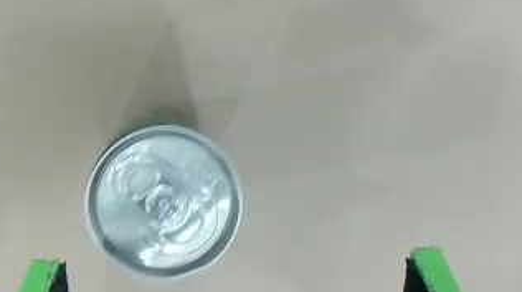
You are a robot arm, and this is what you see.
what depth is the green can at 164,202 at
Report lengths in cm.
~19.3 centimetres
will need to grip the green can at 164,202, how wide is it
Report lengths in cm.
~5.2 centimetres
